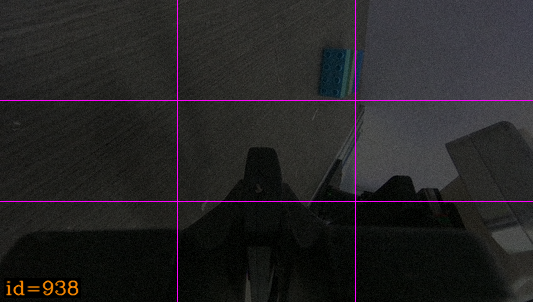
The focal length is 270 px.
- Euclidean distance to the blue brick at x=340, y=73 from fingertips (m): 0.266
